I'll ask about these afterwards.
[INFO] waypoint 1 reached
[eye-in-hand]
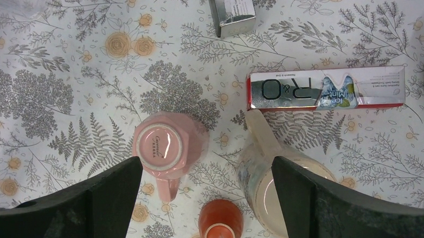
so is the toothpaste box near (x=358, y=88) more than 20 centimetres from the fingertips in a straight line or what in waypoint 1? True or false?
true
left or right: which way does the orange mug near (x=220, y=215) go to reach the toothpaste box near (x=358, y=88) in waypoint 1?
right
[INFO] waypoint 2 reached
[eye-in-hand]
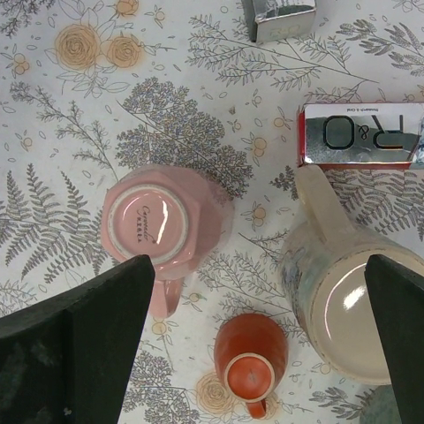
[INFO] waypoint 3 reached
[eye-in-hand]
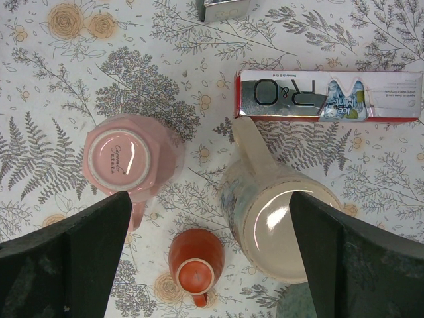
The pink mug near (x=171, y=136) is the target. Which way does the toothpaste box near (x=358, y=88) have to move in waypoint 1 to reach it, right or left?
left
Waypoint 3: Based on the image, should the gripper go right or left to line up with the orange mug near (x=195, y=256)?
left
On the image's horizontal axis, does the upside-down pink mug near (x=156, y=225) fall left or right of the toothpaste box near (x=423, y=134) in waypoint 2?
left
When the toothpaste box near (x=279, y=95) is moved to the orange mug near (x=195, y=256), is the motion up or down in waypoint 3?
down
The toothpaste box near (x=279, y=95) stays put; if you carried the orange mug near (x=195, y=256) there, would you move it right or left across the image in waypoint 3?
right
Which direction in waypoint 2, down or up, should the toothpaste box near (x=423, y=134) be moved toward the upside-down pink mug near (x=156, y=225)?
down
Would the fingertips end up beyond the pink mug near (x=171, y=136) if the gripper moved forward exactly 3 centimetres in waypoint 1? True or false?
false
